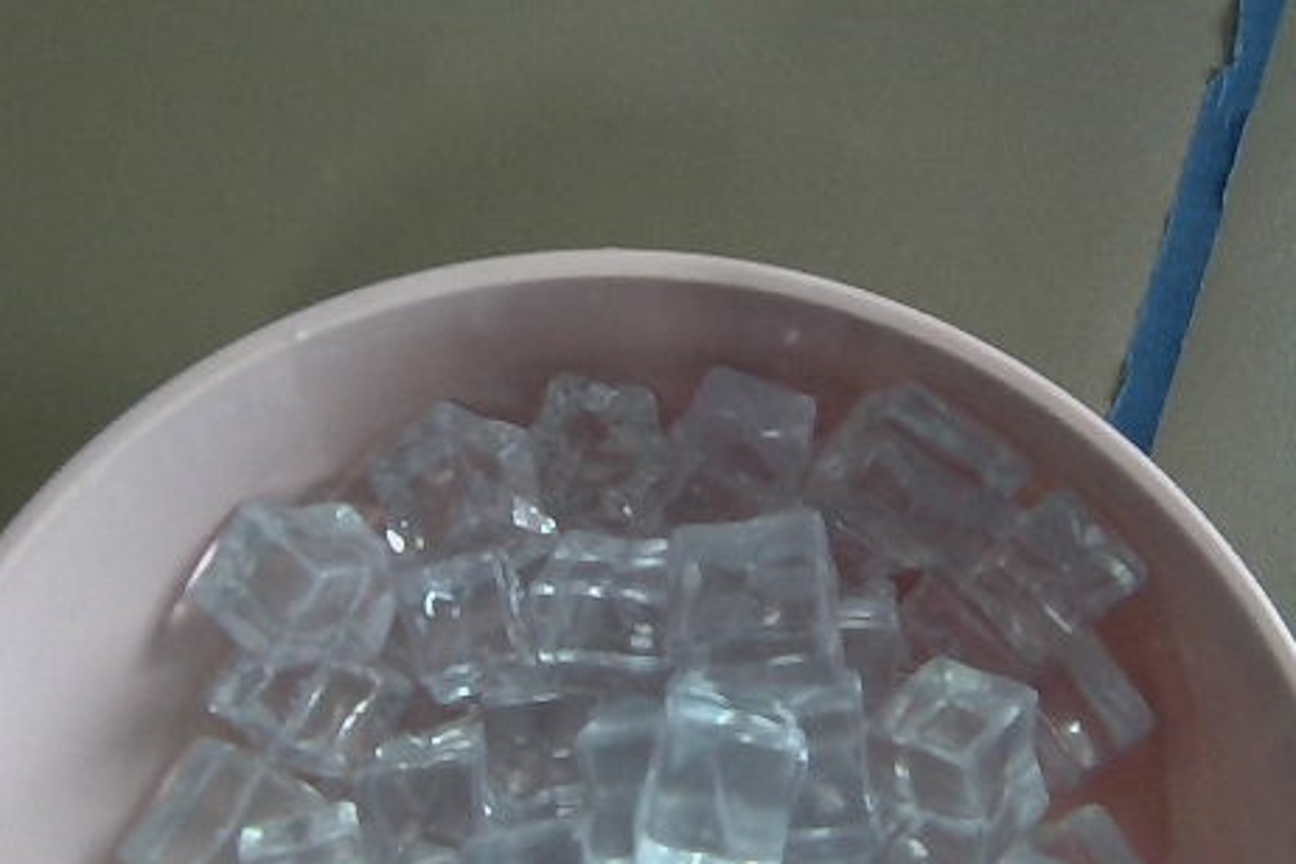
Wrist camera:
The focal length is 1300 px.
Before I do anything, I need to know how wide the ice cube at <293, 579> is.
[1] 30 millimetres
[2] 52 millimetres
[1]
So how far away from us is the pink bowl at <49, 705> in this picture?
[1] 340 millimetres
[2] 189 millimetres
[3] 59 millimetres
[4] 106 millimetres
[2]
